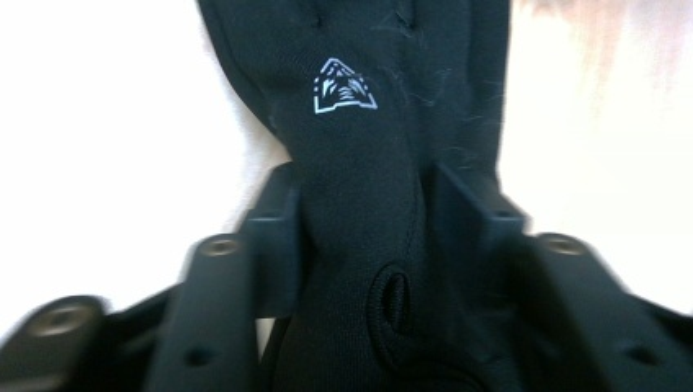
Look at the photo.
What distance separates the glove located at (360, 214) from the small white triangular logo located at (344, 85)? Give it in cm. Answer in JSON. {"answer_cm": 3.6}
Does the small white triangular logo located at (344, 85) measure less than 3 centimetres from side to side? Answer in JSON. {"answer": true}
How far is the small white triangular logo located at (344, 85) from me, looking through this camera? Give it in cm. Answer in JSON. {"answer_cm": 9.7}
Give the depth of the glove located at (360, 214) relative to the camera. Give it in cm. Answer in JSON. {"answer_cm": 8.9}
